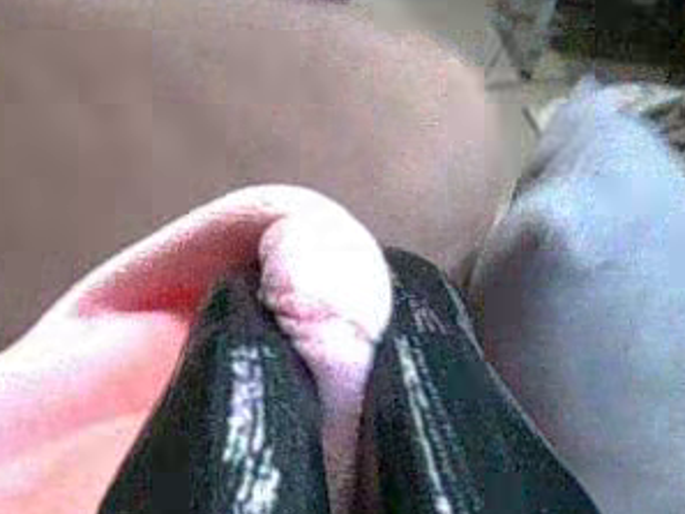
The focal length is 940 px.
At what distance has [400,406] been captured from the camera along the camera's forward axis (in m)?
0.07

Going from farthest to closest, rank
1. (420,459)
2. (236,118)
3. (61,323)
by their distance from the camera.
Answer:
(236,118)
(61,323)
(420,459)

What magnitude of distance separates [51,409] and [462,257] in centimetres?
30.2

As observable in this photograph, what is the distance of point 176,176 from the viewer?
1.080ft

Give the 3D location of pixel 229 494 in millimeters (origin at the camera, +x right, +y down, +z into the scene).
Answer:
(-7, 15, 62)

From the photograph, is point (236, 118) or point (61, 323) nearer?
point (61, 323)

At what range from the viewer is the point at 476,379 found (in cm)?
7.5

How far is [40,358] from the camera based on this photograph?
11.5cm

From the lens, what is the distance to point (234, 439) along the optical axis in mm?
65

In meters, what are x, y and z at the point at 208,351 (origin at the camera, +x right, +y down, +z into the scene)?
(-0.010, 0.007, 0.072)

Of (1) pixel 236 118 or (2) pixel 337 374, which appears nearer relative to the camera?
(2) pixel 337 374

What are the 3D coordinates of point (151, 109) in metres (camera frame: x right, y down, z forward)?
(-0.072, -0.055, 0.346)

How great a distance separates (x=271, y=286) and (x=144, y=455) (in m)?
0.02

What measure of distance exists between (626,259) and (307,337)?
1.084 feet

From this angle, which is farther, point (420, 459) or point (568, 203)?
point (568, 203)

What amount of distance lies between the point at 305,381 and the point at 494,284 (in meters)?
0.34

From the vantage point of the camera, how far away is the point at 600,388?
1.327 ft

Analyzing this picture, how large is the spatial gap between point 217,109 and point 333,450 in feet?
0.95

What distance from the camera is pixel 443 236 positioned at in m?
0.39

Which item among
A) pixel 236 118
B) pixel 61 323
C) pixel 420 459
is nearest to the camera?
pixel 420 459

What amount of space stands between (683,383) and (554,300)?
74 millimetres

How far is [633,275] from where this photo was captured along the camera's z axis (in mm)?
389

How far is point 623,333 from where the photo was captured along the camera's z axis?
0.40 m
